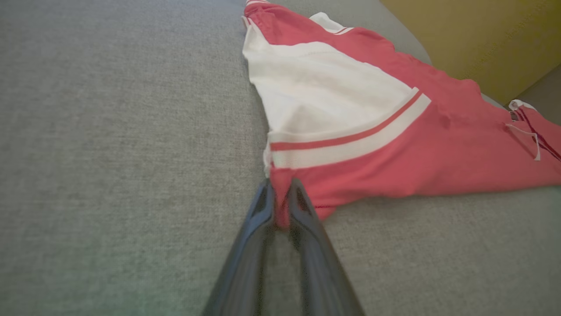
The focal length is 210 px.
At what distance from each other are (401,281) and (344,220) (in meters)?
0.038

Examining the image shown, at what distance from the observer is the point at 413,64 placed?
0.257 meters

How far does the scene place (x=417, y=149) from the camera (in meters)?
0.142

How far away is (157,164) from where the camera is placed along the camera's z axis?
8.8 cm

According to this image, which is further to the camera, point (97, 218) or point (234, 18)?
point (234, 18)

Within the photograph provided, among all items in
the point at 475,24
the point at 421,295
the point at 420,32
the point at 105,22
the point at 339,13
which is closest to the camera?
the point at 421,295

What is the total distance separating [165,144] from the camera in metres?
0.095

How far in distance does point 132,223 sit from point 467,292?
16.6cm

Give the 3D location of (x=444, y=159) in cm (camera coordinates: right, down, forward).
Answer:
(11.7, -0.6, 14.9)

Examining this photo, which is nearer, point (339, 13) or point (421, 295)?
point (421, 295)

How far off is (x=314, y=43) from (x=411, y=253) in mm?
170

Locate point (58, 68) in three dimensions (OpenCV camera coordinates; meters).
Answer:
(-0.108, -0.048, 0.098)

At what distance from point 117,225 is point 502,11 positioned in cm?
83.7

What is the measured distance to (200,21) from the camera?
0.169 metres

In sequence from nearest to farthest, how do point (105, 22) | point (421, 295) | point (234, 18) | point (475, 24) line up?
point (421, 295), point (105, 22), point (234, 18), point (475, 24)

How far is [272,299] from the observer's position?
0.077m

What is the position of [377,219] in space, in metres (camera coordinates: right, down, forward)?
(0.052, 0.028, 0.113)

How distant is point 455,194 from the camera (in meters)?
0.149

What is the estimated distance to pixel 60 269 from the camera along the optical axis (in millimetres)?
61

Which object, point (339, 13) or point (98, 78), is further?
point (339, 13)

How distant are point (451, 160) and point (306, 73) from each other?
12.4 centimetres

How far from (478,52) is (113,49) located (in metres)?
0.789

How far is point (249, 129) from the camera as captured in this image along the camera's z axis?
4.55 inches
